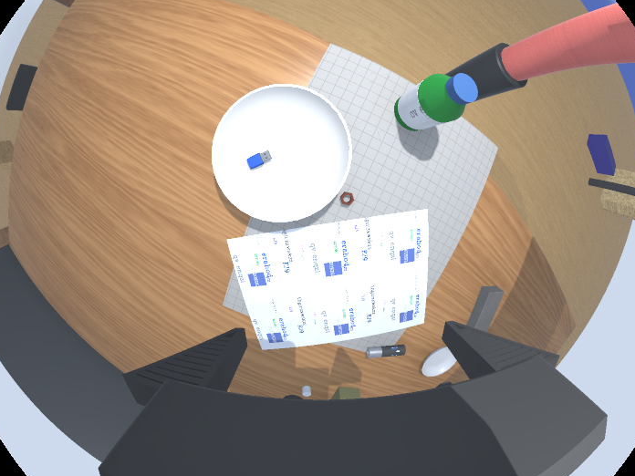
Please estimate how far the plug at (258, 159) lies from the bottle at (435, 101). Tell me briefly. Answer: Approximately 0.216 m.
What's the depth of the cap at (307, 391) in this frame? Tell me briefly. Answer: 0.405 m, roughly.
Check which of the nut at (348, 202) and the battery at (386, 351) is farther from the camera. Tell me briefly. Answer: The battery sits farther back.
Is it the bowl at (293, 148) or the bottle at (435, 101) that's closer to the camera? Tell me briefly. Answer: Looks like the bottle.
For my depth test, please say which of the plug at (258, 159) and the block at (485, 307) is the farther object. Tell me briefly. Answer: The more distant is the block.
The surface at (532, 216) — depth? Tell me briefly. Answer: 1.166 m, roughly.
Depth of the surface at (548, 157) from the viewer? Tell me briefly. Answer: 1.042 m or so.
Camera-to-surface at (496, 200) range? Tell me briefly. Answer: Somewhere near 0.322 m.
